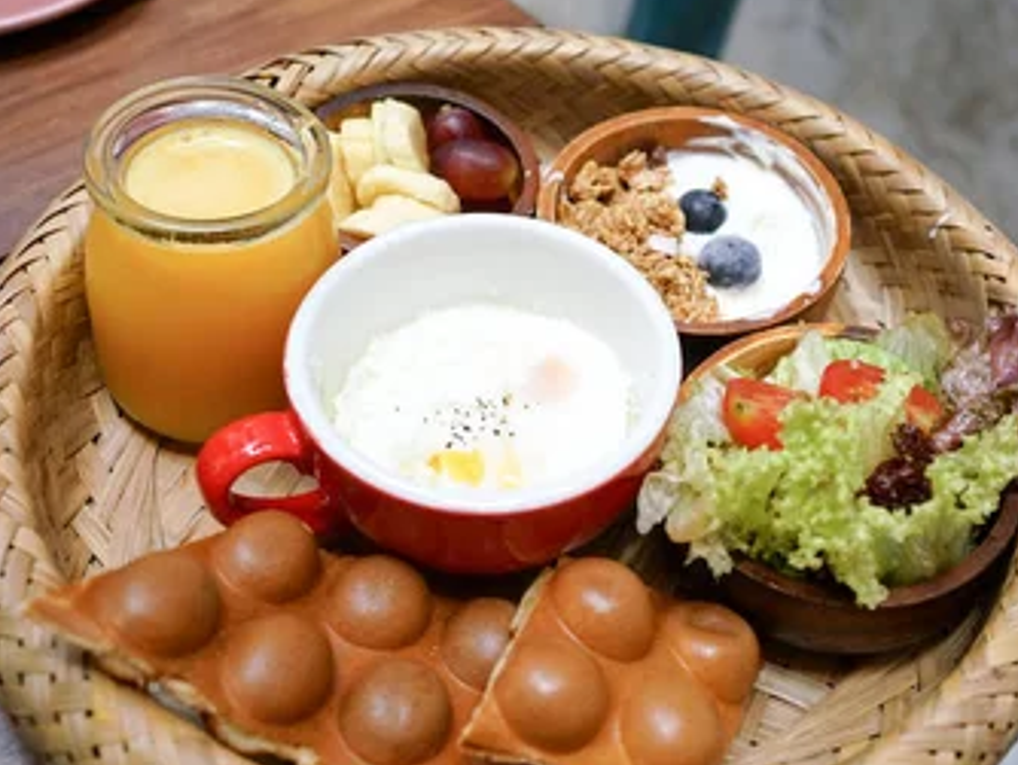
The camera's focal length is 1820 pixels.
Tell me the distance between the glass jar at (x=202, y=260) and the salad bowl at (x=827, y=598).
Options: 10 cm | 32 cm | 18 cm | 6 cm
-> 18 cm
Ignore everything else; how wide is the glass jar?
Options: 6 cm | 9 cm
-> 6 cm
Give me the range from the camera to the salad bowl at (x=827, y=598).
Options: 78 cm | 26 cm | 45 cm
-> 45 cm
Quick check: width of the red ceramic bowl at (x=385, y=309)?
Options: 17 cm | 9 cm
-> 9 cm
